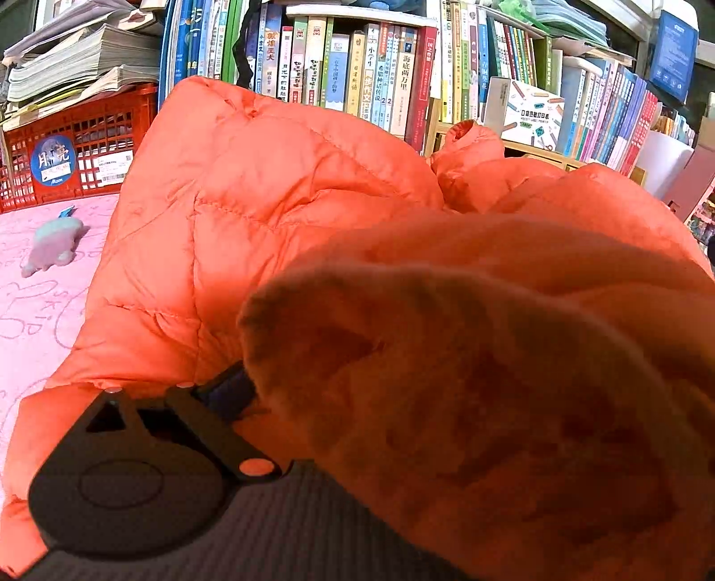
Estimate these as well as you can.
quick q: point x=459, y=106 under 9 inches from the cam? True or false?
False
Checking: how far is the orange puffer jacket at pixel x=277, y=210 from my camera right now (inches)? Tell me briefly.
About 5.6 inches.
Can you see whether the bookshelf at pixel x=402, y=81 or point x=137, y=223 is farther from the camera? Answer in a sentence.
The more distant is the bookshelf at pixel x=402, y=81.
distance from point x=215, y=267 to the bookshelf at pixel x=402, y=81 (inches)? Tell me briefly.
Approximately 15.5 inches.
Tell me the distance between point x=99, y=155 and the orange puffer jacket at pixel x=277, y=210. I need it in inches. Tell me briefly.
Roughly 14.7 inches in a straight line.
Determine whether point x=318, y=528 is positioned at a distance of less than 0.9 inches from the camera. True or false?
False
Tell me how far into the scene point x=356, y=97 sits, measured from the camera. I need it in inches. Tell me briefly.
15.9 inches, roughly.
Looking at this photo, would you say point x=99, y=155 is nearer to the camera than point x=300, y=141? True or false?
False
